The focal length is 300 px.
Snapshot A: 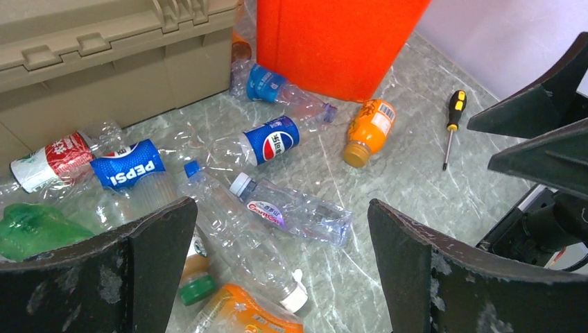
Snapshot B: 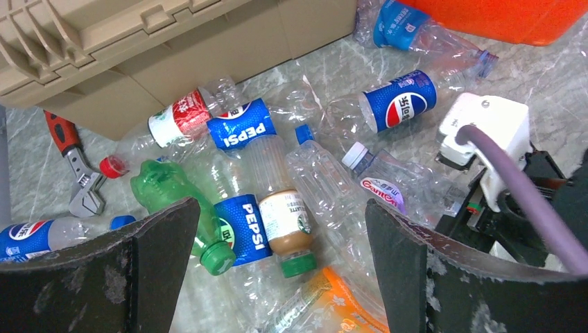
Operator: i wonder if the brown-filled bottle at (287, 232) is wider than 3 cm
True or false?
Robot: True.
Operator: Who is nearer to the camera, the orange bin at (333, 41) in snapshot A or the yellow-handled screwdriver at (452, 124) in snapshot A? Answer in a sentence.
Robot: The orange bin is the nearer one.
